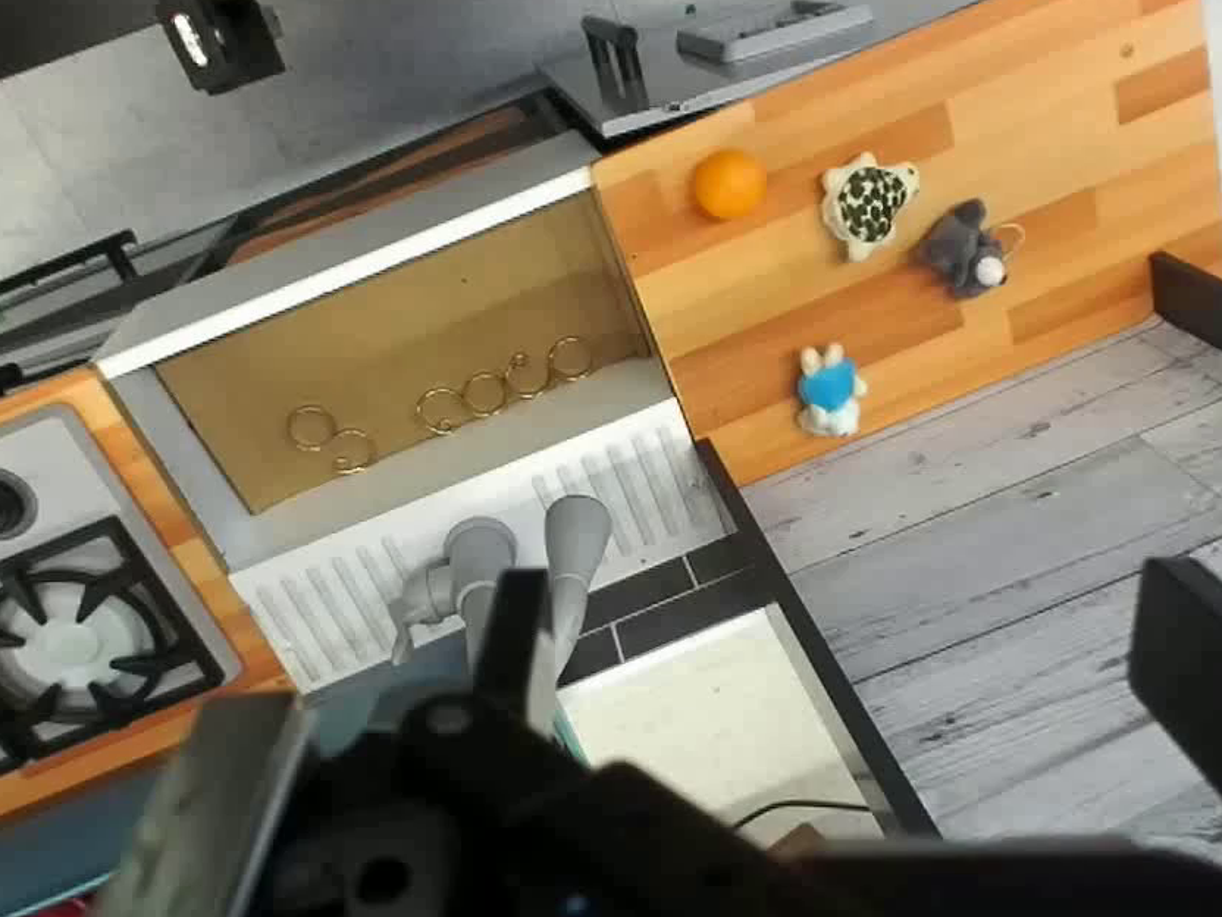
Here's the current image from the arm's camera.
1. Judging by the image, how wide do you think the turtle plush at pixel (871, 190) is in cm? Tell me briefly.
My estimate is 6.9 cm.
2. How far apart, point to point, are the orange ball at pixel (727, 175) and the turtle plush at pixel (871, 190) in cm? Tell me briefly.
That's roughly 10.6 cm.
